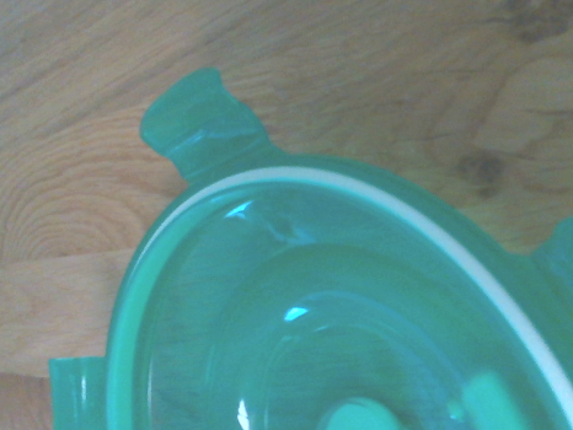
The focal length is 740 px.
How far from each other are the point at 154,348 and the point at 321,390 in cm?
6.3

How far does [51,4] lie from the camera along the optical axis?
0.980 feet

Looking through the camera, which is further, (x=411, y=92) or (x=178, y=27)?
(x=178, y=27)

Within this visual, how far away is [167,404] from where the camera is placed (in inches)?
9.39

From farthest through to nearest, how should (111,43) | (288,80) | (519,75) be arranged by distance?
(111,43)
(288,80)
(519,75)

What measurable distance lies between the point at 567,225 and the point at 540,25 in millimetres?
42

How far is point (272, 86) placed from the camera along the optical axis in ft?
0.702

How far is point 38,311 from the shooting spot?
1.039 feet

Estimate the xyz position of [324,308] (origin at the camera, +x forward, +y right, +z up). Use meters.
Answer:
(0.193, 0.010, -0.025)

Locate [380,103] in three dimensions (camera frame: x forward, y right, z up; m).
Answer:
(0.187, 0.024, 0.028)

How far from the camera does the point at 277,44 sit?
0.696ft

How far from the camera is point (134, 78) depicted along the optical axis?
0.262 meters

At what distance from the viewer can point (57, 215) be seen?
0.992 feet

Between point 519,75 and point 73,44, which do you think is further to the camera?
point 73,44

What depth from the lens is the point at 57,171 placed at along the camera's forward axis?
0.987 ft

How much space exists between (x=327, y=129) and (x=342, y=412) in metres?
0.075

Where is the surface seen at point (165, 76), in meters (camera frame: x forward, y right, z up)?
(0.249, -0.040, 0.046)

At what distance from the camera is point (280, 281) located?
0.200m

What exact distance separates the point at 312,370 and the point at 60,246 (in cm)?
14.4

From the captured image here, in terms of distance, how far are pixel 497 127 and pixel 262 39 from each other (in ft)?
0.265

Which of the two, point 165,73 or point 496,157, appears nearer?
point 496,157

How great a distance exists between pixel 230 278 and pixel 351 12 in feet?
0.260

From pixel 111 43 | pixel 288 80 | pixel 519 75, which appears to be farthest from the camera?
pixel 111 43
